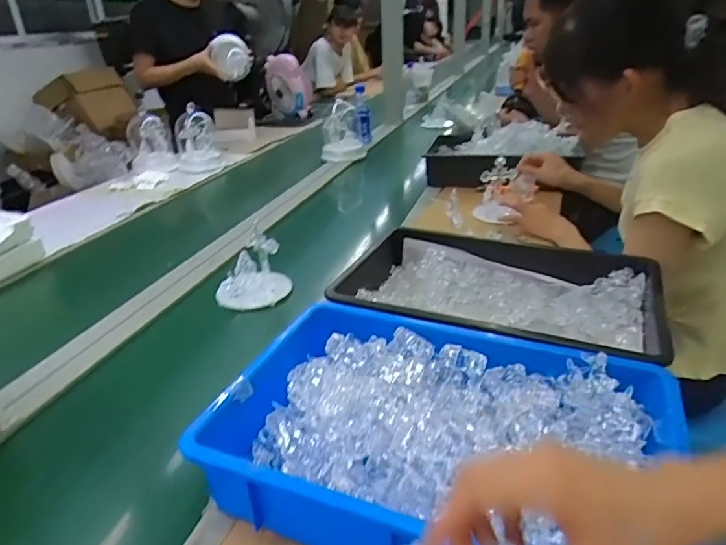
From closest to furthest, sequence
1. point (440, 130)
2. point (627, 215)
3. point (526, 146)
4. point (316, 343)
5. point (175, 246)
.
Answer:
point (316, 343)
point (627, 215)
point (526, 146)
point (175, 246)
point (440, 130)

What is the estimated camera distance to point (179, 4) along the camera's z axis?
2.15 metres

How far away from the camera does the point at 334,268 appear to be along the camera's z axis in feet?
6.81

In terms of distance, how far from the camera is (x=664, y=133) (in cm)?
72.7

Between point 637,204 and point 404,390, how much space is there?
18.29 inches

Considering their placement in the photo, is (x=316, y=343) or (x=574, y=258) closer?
(x=316, y=343)

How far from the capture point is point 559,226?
1013 millimetres

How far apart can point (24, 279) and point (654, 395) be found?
110.5 cm

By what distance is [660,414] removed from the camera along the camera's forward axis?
505 millimetres

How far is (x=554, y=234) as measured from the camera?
1.01m

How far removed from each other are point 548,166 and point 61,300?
1.09 m

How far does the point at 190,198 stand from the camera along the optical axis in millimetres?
1763

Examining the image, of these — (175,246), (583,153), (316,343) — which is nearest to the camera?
(316,343)

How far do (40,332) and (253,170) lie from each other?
106.3cm

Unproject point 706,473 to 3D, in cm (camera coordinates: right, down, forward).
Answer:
(19.4, 11.3, 28.7)

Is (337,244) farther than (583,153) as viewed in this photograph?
Yes

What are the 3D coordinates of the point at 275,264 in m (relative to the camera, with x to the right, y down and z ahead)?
(-0.325, -0.030, 1.903)

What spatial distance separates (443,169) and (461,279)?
25.30 inches

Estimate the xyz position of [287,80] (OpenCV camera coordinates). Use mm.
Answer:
(-361, -915, 2435)

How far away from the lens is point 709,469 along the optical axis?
0.946ft

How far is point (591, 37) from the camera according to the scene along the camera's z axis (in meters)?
0.53

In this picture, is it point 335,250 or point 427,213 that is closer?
point 427,213

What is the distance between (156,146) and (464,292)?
1352mm
